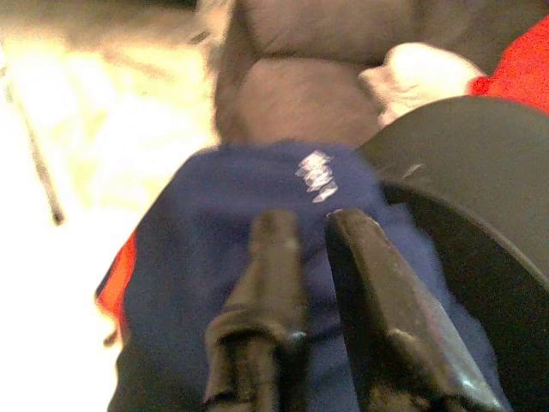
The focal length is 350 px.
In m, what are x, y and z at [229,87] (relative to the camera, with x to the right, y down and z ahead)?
(-0.128, -0.314, 0.947)

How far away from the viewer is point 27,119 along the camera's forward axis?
0.952 m

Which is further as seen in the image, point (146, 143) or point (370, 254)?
point (146, 143)

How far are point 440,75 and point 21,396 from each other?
106.6 cm

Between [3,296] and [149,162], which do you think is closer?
[3,296]

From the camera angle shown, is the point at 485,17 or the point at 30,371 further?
the point at 485,17

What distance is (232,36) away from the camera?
0.890m

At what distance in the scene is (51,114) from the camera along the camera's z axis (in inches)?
39.51

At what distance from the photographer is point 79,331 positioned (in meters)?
0.754

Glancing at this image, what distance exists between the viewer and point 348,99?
0.805 meters

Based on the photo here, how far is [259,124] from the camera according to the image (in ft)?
2.742

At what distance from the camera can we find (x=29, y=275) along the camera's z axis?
77.5cm

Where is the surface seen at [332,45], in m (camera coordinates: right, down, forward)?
(0.138, -0.386, 0.857)

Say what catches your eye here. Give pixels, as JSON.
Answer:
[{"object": "navy cloth", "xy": [232, 197]}]

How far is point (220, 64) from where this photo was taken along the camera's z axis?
968 mm

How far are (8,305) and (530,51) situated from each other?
47.85 inches

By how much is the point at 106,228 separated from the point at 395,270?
91.2 centimetres

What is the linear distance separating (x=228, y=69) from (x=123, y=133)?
0.378 m
